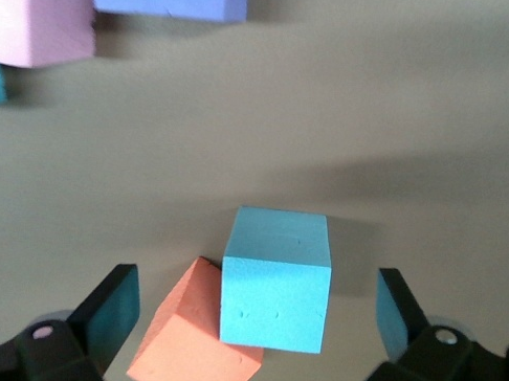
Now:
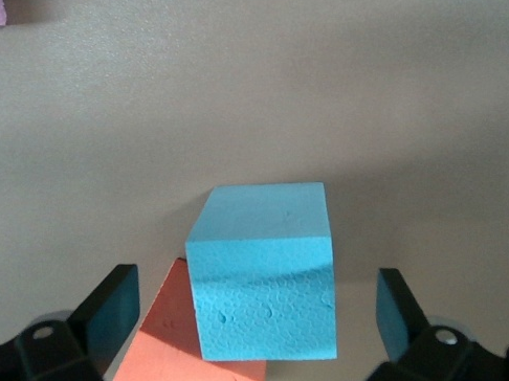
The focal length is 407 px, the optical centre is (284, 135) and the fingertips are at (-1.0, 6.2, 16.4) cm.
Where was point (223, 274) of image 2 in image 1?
[247, 282]
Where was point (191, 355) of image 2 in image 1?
[211, 336]
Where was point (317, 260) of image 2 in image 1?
[318, 281]
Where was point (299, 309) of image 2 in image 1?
[299, 314]
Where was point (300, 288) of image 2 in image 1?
[302, 299]
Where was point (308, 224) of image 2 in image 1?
[314, 254]
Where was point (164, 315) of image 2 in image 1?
[191, 302]
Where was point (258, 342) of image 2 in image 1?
[264, 334]
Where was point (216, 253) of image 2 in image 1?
[244, 267]
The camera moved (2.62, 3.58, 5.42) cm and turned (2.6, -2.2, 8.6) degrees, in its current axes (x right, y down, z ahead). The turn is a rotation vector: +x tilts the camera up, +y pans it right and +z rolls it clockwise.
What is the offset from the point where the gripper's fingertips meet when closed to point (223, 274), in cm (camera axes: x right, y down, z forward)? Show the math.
In image 1: (247, 282)
Lens distortion: small
Corrected for the turn = (247, 282) rotated by (-2.6, 2.2, -8.6) degrees = (286, 306)
Parallax in x = 286 − 223 = 63 px
Pixels from centre = 286 − 284 = 2 px
Depth = (focal length × move right − pixels from centre × move ahead) ÷ parallax = (407 × 2.62 − 2 × 5.42) ÷ 63 = (1066.34 − 10.84) ÷ 63 = 1055.5 ÷ 63 = 16.8 cm
Right of the camera = (x − centre x) × depth ÷ focal length = (223 − 284) × 16.8 ÷ 407 = -2.5 cm
Down from the camera = (y − centre y) × depth ÷ focal length = (274 − 135) × 16.8 ÷ 407 = 5.7 cm
From the fingertips = (right, down, depth) − fingertips = (-2.5, 5.7, 16.8) − (-1.0, 6.2, 16.4) = (-1.5, -0.5, 0.4) cm
Is that point where the fingertips would close? yes
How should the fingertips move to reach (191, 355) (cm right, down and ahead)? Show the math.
In image 1: (211, 336)
Lens distortion: small
Corrected for the turn = (211, 336) rotated by (-2.6, 2.2, -8.6) degrees = (258, 366)
Parallax in x = 258 − 191 = 67 px
Pixels from centre = 258 − 284 = -26 px
Depth = (focal length × move right − pixels from centre × move ahead) ÷ parallax = (407 × 2.62 − (-26) × 5.42) ÷ 67 = (1066.34 − (-140.92)) ÷ 67 = 1207.26 ÷ 67 = 18.0 cm
Right of the camera = (x − centre x) × depth ÷ focal length = (191 − 284) × 18.0 ÷ 407 = -4.1 cm
Down from the camera = (y − centre y) × depth ÷ focal length = (355 − 135) × 18.0 ÷ 407 = 9.7 cm
From the fingertips = (right, down, depth) − fingertips = (-4.1, 9.7, 18.0) − (-1.0, 6.2, 16.4) = (-3.1, 3.5, 1.6) cm
Is that point where the fingertips would close? no
